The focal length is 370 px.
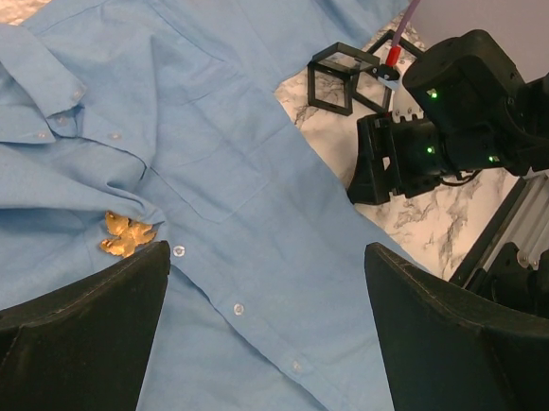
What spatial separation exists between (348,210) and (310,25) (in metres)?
0.28

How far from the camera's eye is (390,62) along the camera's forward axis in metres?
0.41

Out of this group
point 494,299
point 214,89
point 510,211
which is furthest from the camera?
point 510,211

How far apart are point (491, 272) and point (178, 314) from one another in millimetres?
485

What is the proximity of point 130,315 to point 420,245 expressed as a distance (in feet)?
1.60

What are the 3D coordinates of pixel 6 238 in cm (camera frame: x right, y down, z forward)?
(-22.1, 2.7, 30.6)

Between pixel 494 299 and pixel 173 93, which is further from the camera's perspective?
pixel 494 299

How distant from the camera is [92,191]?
0.937 ft

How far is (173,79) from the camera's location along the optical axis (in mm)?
429

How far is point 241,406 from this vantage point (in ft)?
1.18

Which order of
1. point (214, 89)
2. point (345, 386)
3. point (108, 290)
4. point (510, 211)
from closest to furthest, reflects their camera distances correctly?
point (108, 290)
point (345, 386)
point (214, 89)
point (510, 211)

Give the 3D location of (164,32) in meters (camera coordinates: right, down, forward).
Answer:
(-0.131, -0.205, 0.438)

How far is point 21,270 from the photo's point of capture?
0.969 feet

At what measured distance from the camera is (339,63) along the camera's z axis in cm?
52.1

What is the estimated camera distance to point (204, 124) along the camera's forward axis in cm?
43.0

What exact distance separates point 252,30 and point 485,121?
321 mm

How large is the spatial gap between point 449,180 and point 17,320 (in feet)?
2.02

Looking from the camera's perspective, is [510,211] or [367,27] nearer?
[367,27]

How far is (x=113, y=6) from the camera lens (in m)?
0.42

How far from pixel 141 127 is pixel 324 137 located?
0.792 feet

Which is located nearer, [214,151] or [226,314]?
[226,314]

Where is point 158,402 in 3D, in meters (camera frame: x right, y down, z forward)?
(-0.103, 0.176, 0.331)

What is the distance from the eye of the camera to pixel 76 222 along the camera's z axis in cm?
31.1
